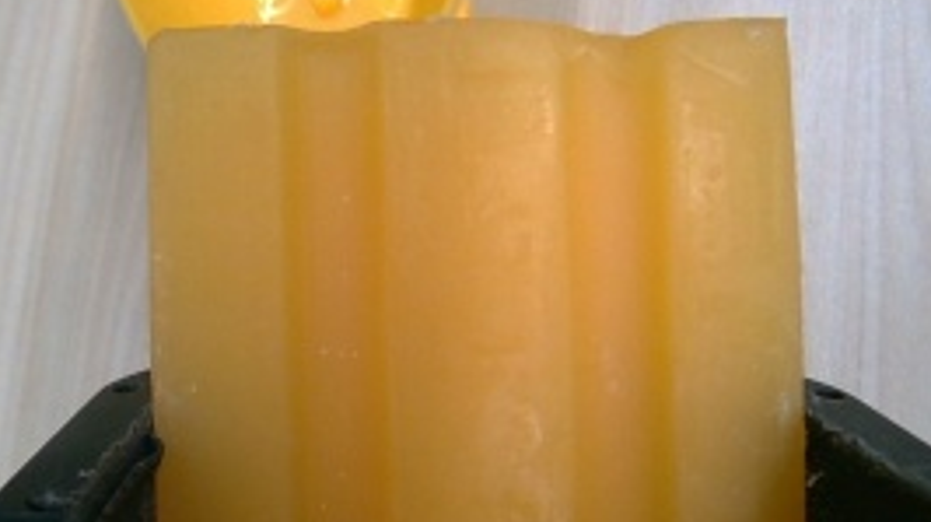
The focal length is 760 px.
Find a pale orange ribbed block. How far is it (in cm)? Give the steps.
Location: (477, 253)
Endpoints: (157, 409), (798, 399)
Apparent size = √((798 - 157)² + (409 - 399)²) = 641 px
Actual size ≈ 6.7 cm
Depth = focal length × actual size / apparent size = 760 × 6.7 / 641 = 7.9 cm
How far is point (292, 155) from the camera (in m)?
0.08
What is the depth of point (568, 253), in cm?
7.6
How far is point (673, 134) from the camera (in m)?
0.08
